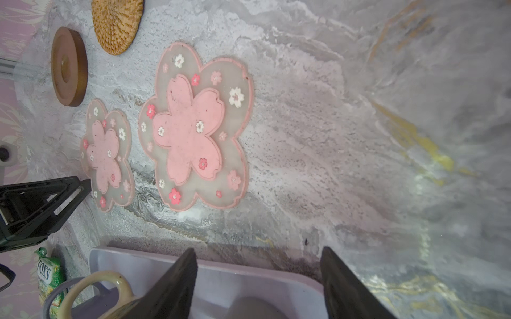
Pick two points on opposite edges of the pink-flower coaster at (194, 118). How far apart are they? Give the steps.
Physical size ≈ 13.1 cm
Opposite edges: (189, 207), (199, 58)
Size in pixels = √((199 − 189)² + (207 − 58)²) = 149 px
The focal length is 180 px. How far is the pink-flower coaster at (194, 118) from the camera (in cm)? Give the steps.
Distance from the camera = focal length × physical size ÷ size in pixels = 180 × 13.1 ÷ 149 = 15.8 cm
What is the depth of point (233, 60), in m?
0.141
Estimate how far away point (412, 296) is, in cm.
10.0
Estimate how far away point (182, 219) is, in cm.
19.0
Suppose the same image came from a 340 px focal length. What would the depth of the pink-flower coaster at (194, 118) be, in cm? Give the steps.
Distance from the camera = focal length × physical size ÷ size in pixels = 340 × 13.1 ÷ 149 = 29.9 cm
